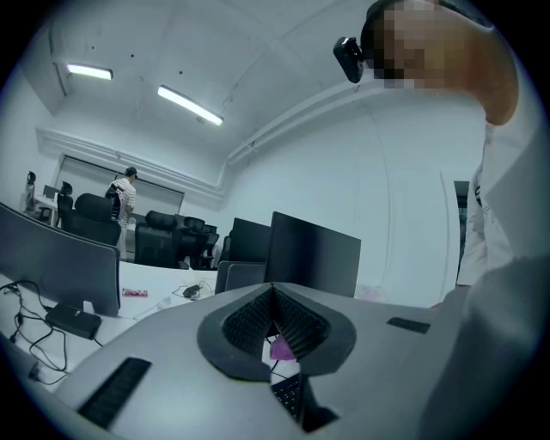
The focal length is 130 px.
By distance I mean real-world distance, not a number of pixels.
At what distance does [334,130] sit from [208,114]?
1.971 m

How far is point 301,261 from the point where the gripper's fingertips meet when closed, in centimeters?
29.1

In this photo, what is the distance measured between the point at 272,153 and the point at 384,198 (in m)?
2.126

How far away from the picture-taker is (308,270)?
1.302 ft

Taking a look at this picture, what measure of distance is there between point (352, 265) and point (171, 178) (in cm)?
358.3

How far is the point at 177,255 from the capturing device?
1308 millimetres

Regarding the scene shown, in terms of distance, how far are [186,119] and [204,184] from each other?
163.0 cm

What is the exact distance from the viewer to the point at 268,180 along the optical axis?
230.0cm

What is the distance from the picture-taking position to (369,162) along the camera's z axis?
1112mm

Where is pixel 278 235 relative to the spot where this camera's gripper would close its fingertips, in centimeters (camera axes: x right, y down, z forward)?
(0.3, -1.0, 22.9)

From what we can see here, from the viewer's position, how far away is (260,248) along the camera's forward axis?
74.7 cm

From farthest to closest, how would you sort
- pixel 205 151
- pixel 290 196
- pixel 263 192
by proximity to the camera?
pixel 205 151 > pixel 263 192 > pixel 290 196

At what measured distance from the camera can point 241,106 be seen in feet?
6.544

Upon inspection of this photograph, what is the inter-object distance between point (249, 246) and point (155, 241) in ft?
4.031

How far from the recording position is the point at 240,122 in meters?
2.372

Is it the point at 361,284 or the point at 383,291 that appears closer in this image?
the point at 383,291

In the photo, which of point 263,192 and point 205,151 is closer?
point 263,192

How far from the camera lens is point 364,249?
1017 millimetres

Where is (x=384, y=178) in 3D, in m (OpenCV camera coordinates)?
(1.056, -0.395, 0.988)

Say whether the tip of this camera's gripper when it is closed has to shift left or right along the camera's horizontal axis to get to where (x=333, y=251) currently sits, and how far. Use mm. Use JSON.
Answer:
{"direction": "right", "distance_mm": 226}

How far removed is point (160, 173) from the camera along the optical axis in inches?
88.42

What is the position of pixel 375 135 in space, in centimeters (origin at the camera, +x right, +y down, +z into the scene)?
(114.8, -95.0, 108.3)

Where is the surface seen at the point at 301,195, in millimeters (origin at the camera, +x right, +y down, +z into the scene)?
(367, -324, 1702)

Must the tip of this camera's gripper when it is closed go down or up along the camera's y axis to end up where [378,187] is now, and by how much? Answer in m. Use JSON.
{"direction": "up", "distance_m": 0.357}

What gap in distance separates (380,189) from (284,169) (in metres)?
1.460

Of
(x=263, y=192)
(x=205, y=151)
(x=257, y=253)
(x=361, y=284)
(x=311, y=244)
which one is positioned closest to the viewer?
(x=311, y=244)

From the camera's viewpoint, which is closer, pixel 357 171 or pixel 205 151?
pixel 357 171
